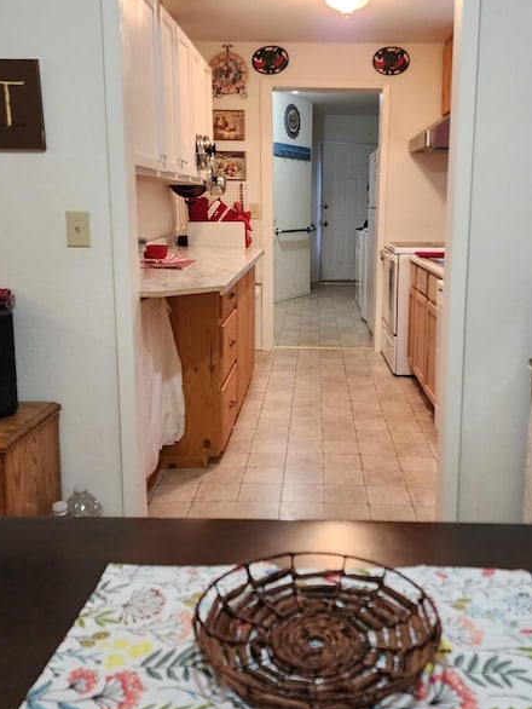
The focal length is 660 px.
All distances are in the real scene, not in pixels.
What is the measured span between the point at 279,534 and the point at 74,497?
1.29 m

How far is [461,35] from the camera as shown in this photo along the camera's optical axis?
1792 mm

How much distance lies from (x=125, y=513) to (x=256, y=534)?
1.29m

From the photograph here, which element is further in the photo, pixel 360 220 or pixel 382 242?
pixel 360 220

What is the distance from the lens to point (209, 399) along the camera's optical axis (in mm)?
3110

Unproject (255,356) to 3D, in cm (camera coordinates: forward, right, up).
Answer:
(519, -8, -1)

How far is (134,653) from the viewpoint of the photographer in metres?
0.79

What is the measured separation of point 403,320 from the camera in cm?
459

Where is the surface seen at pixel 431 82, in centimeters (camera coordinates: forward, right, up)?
(472, 123, 203)

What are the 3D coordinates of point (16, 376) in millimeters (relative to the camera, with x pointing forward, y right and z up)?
(2078, -771, -65)

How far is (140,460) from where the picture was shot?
7.15ft

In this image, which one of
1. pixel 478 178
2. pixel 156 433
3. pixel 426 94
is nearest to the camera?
pixel 478 178

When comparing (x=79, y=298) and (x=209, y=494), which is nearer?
(x=79, y=298)

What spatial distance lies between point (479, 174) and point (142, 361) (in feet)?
4.22

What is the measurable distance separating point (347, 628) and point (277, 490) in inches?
85.5

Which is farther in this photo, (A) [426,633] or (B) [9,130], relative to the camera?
(B) [9,130]

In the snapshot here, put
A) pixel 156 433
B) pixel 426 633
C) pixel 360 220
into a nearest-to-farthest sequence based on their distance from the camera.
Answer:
pixel 426 633, pixel 156 433, pixel 360 220

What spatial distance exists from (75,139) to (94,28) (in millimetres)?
321

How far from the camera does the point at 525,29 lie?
5.82 ft

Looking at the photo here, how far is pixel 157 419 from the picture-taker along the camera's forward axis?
2.86 m

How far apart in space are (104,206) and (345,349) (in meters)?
3.68

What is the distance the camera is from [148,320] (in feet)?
8.60

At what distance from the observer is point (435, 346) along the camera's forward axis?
12.2 ft
